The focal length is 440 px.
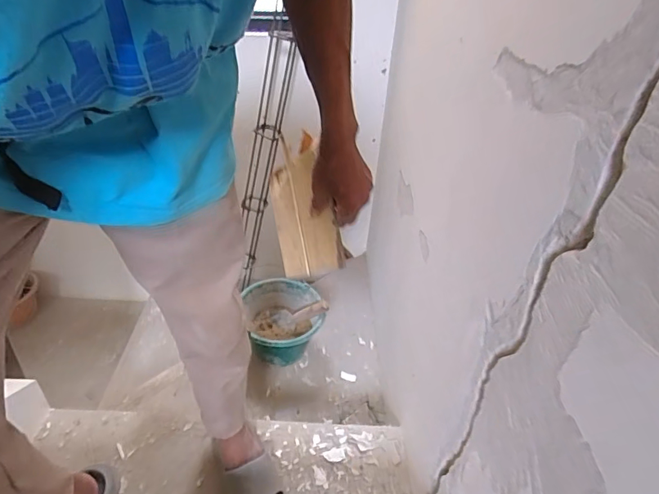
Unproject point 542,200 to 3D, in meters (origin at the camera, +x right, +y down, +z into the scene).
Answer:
(0.215, -0.048, 0.469)

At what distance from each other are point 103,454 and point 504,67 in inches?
41.24

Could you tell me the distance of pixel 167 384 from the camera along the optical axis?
4.232 ft

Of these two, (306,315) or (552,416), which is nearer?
(552,416)

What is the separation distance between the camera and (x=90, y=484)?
26.81 inches

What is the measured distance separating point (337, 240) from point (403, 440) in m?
0.61

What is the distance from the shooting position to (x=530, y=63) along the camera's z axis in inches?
19.96

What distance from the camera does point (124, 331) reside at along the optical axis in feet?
6.30

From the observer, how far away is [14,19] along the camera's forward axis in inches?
7.56

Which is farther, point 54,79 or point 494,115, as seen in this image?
point 494,115

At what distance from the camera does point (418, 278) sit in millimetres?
955

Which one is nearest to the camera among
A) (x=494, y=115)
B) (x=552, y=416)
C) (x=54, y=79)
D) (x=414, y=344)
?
(x=54, y=79)

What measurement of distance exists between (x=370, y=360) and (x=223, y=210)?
3.223ft

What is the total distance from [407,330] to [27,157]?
2.774 feet

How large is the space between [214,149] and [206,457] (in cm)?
73.9

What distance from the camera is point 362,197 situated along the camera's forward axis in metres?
0.60

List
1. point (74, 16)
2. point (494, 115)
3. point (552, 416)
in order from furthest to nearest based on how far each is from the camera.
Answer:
1. point (494, 115)
2. point (552, 416)
3. point (74, 16)

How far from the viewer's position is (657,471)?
30.7cm

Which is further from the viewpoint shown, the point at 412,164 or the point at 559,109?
the point at 412,164

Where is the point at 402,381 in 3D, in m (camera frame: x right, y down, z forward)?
(0.170, 0.318, 1.067)

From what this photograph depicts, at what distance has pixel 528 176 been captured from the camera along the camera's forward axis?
0.50m

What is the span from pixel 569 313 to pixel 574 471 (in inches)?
5.21

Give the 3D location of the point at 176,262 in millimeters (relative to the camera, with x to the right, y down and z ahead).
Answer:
(-200, 20, 566)
